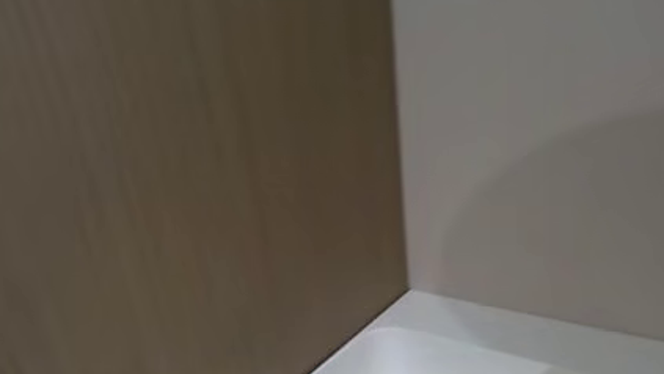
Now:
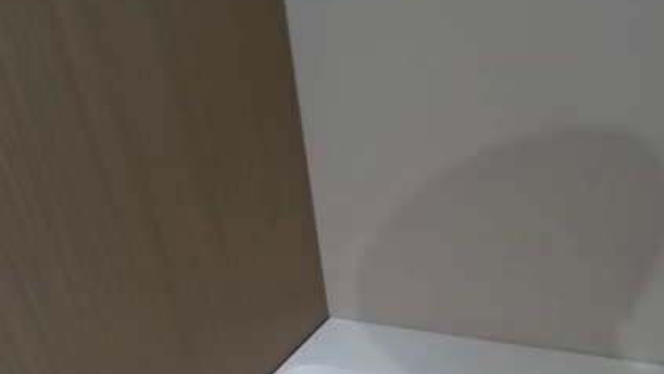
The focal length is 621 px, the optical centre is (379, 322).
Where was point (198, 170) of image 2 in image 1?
[297, 133]
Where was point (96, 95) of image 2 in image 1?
[211, 54]
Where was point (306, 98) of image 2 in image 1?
[403, 69]
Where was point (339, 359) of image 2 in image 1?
[417, 328]
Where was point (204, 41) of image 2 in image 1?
[311, 8]
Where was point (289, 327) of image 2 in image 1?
[370, 294]
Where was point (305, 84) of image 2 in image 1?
[403, 54]
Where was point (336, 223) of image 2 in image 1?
[423, 195]
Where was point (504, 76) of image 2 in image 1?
[606, 50]
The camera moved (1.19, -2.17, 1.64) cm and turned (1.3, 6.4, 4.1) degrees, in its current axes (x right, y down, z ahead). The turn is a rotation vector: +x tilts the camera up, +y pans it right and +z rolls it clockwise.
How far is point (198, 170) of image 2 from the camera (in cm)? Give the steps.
Match in image 1: (297, 133)
Lens distortion: small
Corrected for the turn = (297, 133) rotated by (-1.3, -6.4, -4.1) degrees = (213, 153)
Parallax in y = 153 − 170 = -17 px
Pixels from centre = 153 − 322 = -169 px
Depth = (focal length × move down − pixels from centre × move ahead) / parallax = (621 × (-2.17) − (-169) × 1.64) / (-17) = (-1347.57 − (-277.16)) / (-17) = -1070.41 / (-17) = 63.0 cm
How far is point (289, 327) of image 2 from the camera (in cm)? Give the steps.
Match in image 1: (370, 294)
Lens distortion: small
Corrected for the turn = (370, 294) rotated by (-1.3, -6.4, -4.1) degrees = (299, 311)
Parallax in y = 311 − 327 = -16 px
Pixels from centre = 311 − 322 = -11 px
Depth = (focal length × move down − pixels from centre × move ahead) / parallax = (621 × (-2.17) − (-11) × 1.64) / (-16) = (-1347.57 − (-18.04)) / (-16) = -1329.53 / (-16) = 83.1 cm
